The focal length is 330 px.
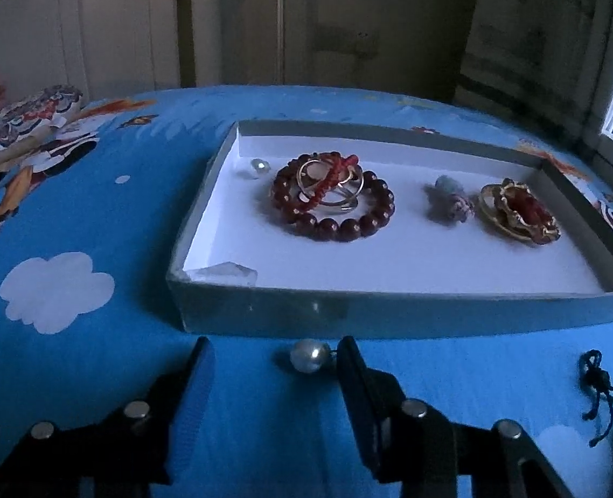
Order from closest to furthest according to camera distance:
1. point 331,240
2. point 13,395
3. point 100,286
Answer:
point 13,395 < point 100,286 < point 331,240

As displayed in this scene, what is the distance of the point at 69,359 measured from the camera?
11.3 cm

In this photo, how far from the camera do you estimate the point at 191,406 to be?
3.12 inches

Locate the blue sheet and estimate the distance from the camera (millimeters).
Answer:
[62,395], 100 millimeters

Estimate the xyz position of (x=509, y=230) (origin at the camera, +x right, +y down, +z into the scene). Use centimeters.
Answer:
(14.0, -1.4, 19.7)

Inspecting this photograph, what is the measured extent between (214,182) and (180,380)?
4.73 inches

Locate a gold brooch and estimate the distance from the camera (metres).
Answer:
(520, 212), 0.196 metres

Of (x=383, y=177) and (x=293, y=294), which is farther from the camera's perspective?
(x=383, y=177)

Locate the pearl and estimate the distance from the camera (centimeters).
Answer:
(308, 356), 12.0 centimeters

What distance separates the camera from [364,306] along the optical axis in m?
0.12

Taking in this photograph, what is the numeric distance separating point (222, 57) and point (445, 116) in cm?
66.8

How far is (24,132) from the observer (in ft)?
1.56

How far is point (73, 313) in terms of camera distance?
13.3 centimetres

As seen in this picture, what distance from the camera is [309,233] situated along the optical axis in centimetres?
18.3

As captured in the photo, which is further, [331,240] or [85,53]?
[85,53]

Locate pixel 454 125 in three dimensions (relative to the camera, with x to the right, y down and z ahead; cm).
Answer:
(19.8, -16.3, 38.8)

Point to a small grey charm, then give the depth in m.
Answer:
(450, 196), 0.206 m

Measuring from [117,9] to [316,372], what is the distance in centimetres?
105.2

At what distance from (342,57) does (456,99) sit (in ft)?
1.12

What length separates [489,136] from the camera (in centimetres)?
38.1

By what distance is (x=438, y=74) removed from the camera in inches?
32.72
